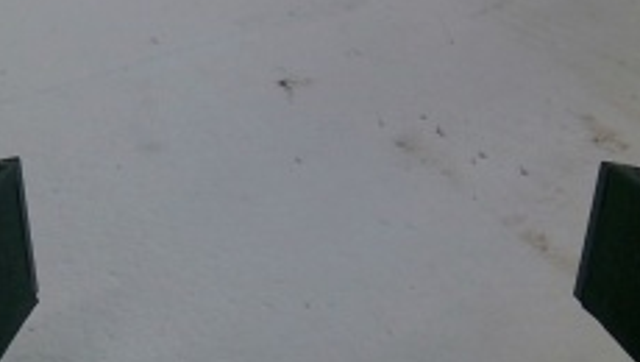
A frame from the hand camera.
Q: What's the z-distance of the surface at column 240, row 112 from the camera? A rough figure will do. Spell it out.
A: Two hundred eleven millimetres
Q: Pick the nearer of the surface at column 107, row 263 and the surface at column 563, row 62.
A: The surface at column 107, row 263
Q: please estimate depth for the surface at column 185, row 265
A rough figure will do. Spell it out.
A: One hundred fifty-five millimetres
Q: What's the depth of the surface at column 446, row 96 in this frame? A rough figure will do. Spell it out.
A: Two hundred forty millimetres
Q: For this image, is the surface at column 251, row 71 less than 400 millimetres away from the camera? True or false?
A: True
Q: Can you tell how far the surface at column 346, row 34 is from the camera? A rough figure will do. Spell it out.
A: Two hundred sixty-five millimetres
